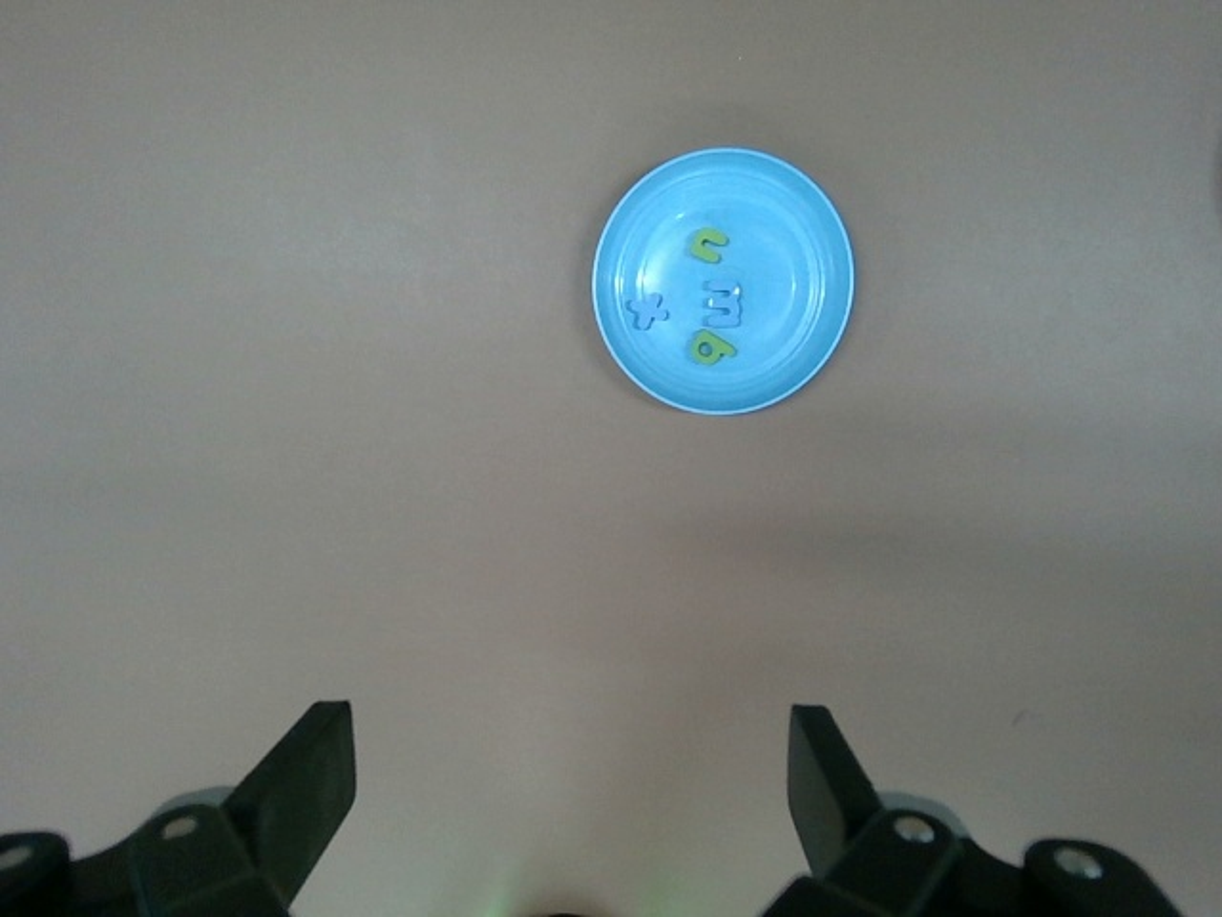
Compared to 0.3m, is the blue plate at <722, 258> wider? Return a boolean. false
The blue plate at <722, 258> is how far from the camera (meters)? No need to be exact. Close to 0.58m.
